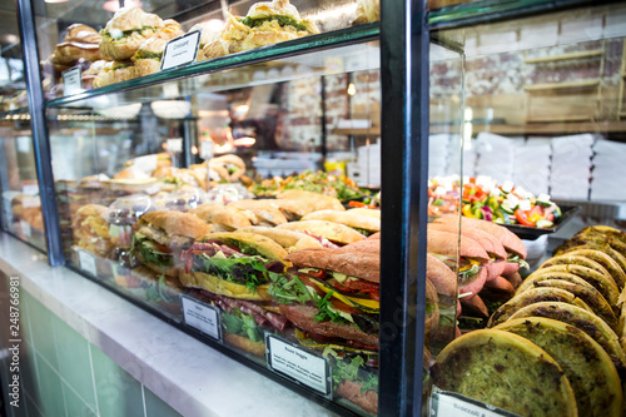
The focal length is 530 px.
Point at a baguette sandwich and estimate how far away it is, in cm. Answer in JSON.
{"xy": [165, 239], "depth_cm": 82.0}
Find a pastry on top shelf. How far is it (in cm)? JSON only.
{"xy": [128, 33], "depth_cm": 88.2}
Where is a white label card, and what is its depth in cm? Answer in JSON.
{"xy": [462, 406], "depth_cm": 47.4}
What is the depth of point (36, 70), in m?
1.039
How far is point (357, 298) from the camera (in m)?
0.568
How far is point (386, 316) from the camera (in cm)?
48.0
